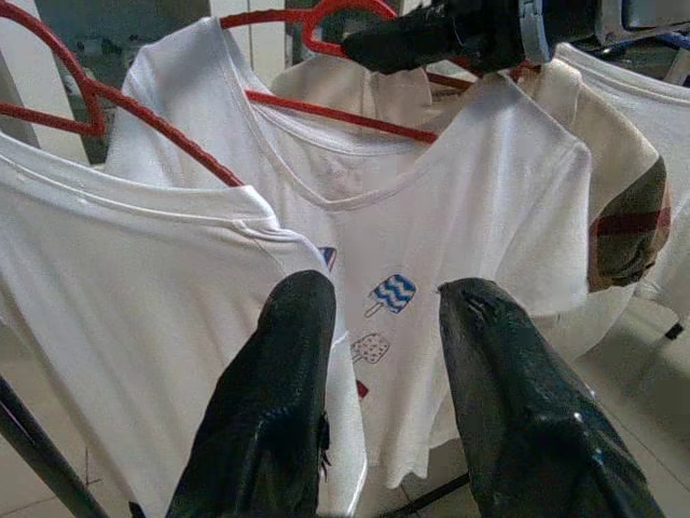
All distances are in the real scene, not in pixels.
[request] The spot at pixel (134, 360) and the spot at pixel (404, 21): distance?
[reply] Straight line: 32.6 centimeters.
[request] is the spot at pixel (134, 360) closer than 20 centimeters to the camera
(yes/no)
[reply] No.
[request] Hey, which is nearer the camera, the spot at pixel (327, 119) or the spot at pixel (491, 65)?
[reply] The spot at pixel (491, 65) is nearer.
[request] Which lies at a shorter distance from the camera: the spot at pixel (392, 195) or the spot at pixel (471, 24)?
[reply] The spot at pixel (471, 24), it seems.
